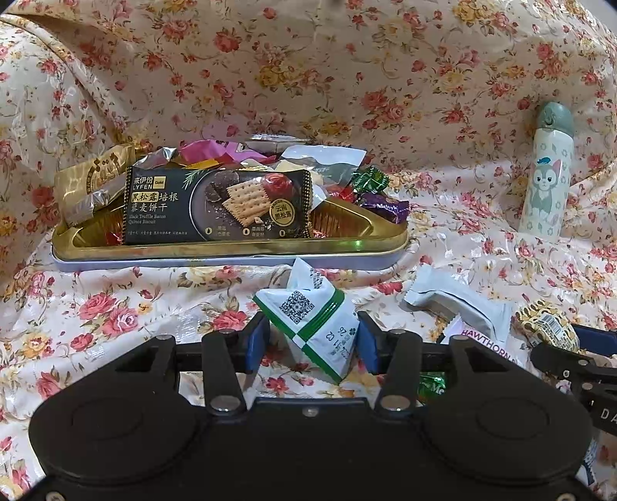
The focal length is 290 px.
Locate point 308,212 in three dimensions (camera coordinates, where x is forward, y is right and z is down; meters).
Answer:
(0.208, -0.003, -0.028)

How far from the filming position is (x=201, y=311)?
0.548 feet

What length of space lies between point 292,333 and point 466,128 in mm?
347

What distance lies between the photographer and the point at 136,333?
0.143 metres

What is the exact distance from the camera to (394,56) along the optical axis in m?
0.242

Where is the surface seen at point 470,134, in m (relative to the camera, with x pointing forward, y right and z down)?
(0.322, 0.213, -0.158)

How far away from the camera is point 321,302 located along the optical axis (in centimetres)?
13.1

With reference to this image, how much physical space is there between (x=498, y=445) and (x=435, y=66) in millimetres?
333

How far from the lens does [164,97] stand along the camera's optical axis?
0.909 feet

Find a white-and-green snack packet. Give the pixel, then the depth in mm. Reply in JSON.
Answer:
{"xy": [313, 319], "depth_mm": 128}

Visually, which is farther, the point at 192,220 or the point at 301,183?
the point at 301,183

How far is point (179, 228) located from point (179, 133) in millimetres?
204

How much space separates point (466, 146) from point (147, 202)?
380 millimetres

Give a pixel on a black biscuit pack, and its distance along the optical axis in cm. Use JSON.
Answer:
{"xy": [216, 208], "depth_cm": 18.2}

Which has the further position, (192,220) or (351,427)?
(192,220)

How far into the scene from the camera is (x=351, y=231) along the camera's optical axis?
206 mm

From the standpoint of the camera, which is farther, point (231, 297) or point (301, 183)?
point (301, 183)

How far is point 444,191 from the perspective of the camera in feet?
1.181

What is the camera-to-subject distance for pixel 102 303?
158 millimetres

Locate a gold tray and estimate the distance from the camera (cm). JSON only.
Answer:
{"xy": [231, 247], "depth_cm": 17.7}
